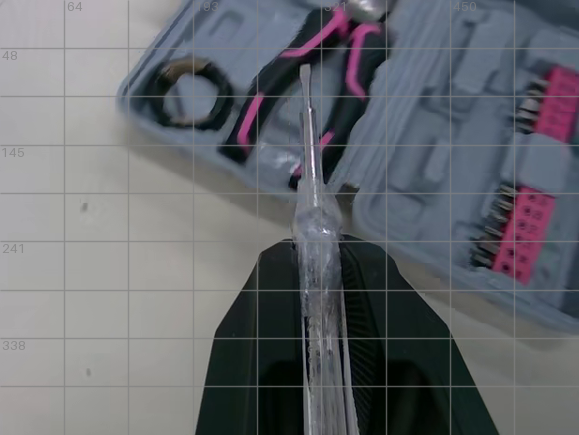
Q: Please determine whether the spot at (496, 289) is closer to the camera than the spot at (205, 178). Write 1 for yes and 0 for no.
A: 1
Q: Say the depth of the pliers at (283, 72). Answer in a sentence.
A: It's roughly 19.5 centimeters from the lens.
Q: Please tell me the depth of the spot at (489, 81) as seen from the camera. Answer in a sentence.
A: I'd estimate 19.9 centimeters.
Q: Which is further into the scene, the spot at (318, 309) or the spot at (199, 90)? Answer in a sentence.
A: The farther one is the spot at (199, 90).
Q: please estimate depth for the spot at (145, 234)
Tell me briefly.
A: 18.6 centimeters or so.
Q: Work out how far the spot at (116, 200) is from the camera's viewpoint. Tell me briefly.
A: 19.1 centimeters, roughly.
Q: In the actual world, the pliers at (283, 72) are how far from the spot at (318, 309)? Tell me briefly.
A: About 15.2 centimeters apart.
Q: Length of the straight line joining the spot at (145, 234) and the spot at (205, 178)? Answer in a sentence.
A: They're about 4.1 centimeters apart.
